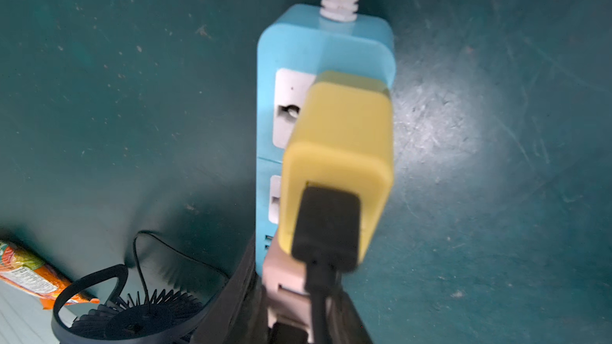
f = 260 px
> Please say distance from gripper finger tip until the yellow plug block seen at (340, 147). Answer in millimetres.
61 mm
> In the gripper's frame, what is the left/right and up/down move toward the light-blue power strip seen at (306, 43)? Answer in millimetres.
4 mm to the right, 81 mm up
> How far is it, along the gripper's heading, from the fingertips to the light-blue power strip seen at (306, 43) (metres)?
0.032 m
